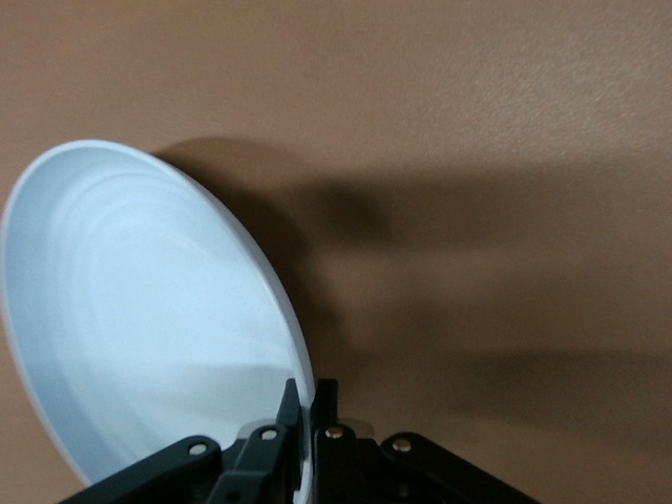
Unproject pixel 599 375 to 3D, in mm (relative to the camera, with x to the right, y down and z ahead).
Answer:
(92, 43, 142)

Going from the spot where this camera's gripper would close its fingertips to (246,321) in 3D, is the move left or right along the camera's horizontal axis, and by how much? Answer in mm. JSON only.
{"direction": "left", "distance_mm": 31}

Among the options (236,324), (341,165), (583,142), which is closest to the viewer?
(583,142)

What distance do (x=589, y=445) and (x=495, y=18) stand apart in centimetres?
15.4

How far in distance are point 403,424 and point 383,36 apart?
0.155m

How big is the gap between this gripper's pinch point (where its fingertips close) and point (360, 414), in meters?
0.030

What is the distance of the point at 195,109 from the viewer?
17.7cm

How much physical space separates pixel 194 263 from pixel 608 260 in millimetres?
163

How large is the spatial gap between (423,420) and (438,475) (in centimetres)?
7.8

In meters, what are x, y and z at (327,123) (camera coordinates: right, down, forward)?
(-0.005, -0.050, 0.157)

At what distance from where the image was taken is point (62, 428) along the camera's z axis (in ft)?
0.736

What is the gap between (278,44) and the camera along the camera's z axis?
157 mm

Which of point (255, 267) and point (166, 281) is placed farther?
point (166, 281)

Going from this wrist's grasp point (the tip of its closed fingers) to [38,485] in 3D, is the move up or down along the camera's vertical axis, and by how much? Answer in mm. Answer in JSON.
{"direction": "down", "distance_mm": 110}

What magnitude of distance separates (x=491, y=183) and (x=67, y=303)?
0.220 meters

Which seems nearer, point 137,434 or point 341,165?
point 341,165

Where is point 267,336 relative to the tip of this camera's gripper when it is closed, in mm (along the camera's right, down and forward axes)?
(-21, -23, 16)

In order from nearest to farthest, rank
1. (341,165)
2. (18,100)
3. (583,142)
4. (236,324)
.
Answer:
(583,142) → (341,165) → (236,324) → (18,100)

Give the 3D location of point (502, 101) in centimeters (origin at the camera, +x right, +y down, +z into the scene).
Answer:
(5.4, -5.1, 13.4)

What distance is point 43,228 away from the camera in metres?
0.195

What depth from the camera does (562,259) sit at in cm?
13.8

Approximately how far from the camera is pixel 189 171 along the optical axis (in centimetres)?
18.6

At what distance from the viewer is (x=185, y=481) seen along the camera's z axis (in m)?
0.101

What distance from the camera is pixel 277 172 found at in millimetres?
170

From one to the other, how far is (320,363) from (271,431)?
66 millimetres

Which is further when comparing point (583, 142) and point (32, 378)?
point (32, 378)

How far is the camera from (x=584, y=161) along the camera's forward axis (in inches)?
5.09
